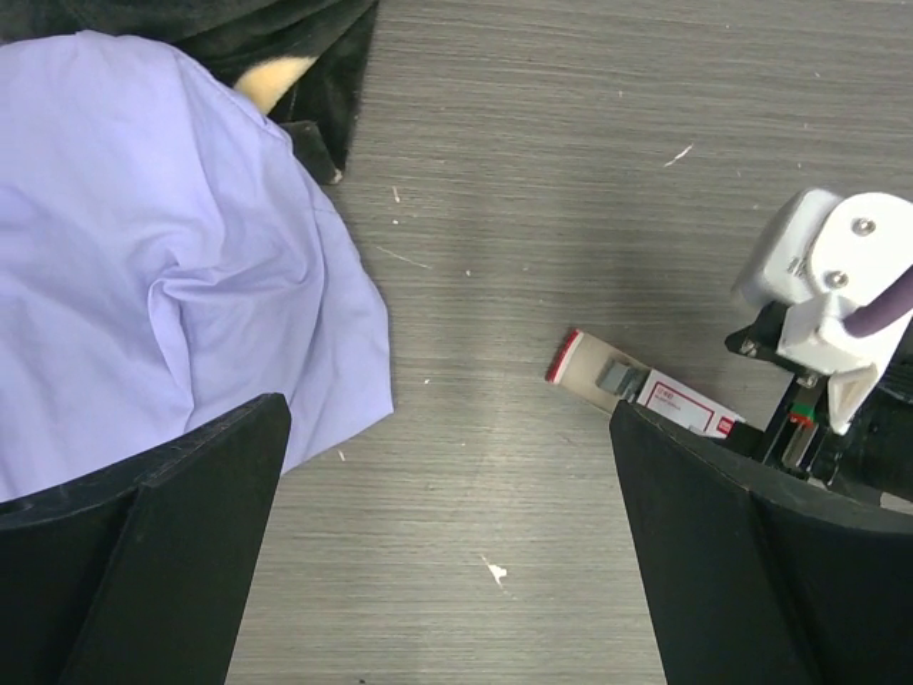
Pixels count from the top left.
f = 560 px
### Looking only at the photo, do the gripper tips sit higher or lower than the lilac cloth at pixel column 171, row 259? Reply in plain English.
The gripper tips are lower in the photo.

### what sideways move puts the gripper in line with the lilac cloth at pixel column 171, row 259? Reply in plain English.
Looks like 0.142 m left.

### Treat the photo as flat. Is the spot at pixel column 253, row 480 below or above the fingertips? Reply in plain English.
In the photo, the spot at pixel column 253, row 480 is below the fingertips.

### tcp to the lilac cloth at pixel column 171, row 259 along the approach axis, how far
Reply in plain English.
Around 0.129 m to go.

